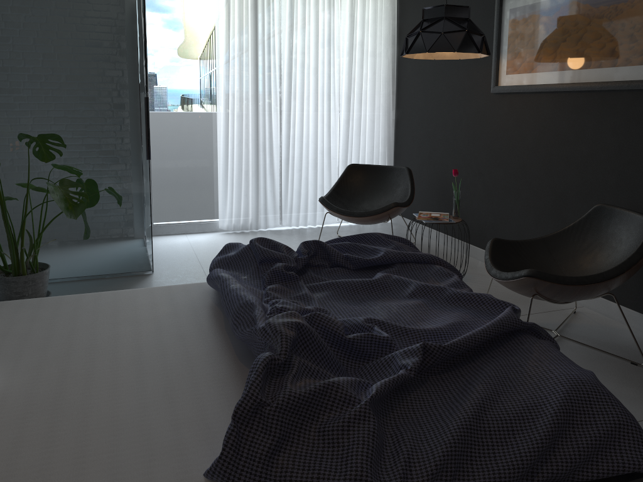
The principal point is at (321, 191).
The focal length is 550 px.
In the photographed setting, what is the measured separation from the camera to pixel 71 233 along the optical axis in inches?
150

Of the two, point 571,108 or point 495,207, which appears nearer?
point 571,108

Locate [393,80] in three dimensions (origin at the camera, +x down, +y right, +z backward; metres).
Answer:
(-1.15, 0.74, -5.70)

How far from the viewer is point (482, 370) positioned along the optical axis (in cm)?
152

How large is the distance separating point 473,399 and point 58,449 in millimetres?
995

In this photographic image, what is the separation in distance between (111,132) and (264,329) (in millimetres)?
2838

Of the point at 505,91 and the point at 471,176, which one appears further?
the point at 471,176

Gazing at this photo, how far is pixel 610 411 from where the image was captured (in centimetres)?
140

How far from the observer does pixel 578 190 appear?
349 cm

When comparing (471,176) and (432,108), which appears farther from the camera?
(432,108)

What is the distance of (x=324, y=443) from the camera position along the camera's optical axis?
4.03 feet

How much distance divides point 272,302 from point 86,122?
2.55 meters

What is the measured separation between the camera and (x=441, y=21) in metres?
3.60

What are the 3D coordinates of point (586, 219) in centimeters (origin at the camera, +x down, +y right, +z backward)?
(17, 154, -322)

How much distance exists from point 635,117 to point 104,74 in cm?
329

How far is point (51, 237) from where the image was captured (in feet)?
12.4

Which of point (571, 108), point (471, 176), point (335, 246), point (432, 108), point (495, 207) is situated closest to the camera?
point (335, 246)

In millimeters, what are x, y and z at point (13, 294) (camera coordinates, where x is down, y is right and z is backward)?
(566, -1700, -3061)

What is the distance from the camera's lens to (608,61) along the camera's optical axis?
127 inches

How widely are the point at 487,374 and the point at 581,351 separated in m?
1.64

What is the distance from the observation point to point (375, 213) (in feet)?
14.6

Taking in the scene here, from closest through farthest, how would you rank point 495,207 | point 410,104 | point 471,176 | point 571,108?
point 571,108
point 495,207
point 471,176
point 410,104

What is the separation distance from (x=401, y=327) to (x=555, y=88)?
98.0 inches
